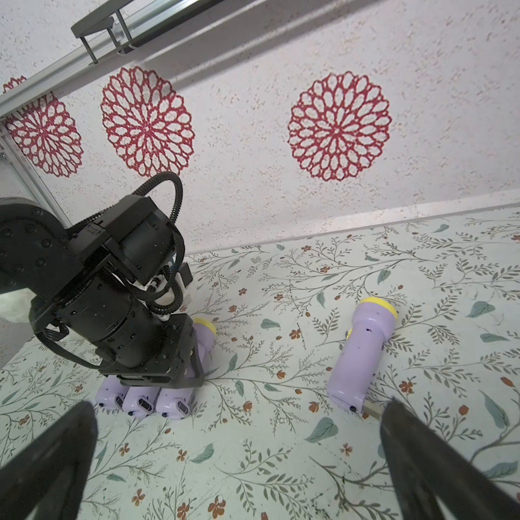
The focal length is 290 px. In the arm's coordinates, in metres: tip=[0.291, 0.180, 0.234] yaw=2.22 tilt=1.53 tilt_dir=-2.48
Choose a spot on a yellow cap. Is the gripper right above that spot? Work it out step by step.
Yellow cap: pixel (371, 300)
Spot straight below the gripper: below the picture
Error right in the picture ≈ 0.099 m
Error up in the picture ≈ 0.221 m
Picture right, in the arm's axes = (cos(yaw), sin(yaw)) = (cos(2.22), sin(2.22)) = (-0.605, 0.797)
Picture up, in the arm's axes = (-sin(yaw), cos(yaw)) = (-0.797, -0.605)
Move = error right · picture right + error up · picture up = 0.099 · (-0.605, 0.797) + 0.221 · (-0.797, -0.605) = (-0.236, -0.055) m
Goal = tip + move = (0.291, 0.180) + (-0.236, -0.055) = (0.055, 0.125) m
Distance to move = √((-0.236)² + (-0.055)²) = 0.242 m
Lined up (within 0.02 m)? 0.242 ≥ 0.02, so no
